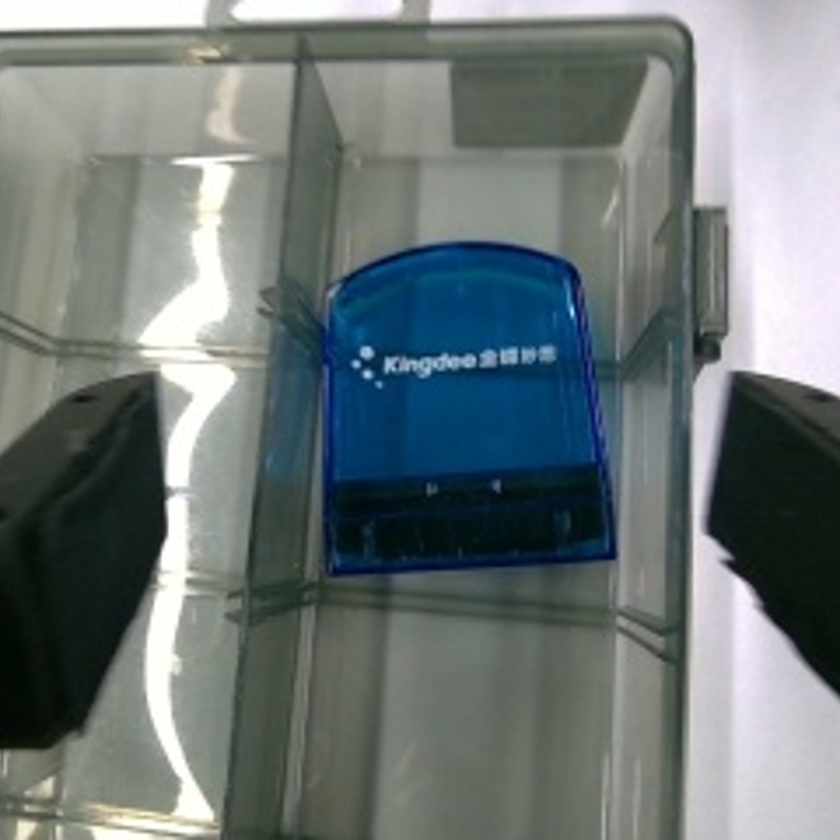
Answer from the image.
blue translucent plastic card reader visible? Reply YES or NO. YES
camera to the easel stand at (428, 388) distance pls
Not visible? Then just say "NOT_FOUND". NOT_FOUND
